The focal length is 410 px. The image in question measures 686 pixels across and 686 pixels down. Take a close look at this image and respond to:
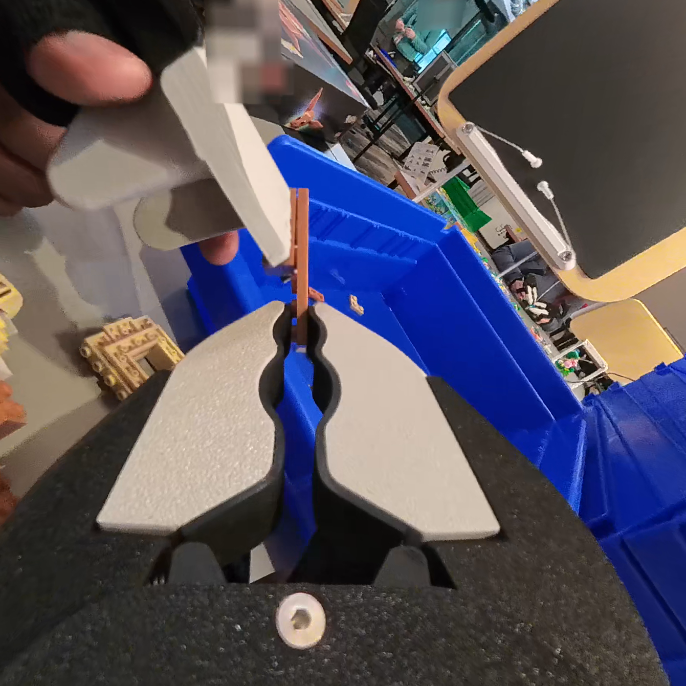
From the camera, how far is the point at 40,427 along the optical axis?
0.141m

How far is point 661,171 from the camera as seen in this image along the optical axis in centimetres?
48.3

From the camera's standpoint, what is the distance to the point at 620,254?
49.6 cm

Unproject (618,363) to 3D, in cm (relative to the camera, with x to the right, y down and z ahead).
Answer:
(101.6, 7.4, 166.8)

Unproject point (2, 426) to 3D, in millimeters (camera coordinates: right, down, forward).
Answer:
(-97, 24, 108)

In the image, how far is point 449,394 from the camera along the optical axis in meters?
0.095

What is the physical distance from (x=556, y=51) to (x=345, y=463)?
0.604 m

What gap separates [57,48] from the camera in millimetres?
93

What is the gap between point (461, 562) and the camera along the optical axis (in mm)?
63

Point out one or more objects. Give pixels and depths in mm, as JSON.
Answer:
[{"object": "thin brown plate", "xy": [302, 257], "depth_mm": 126}]

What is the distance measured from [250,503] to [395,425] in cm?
3.2

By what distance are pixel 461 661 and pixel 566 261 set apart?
521mm

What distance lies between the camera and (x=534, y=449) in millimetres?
322

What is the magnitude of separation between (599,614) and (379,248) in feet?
1.061

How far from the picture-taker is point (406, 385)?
0.314ft
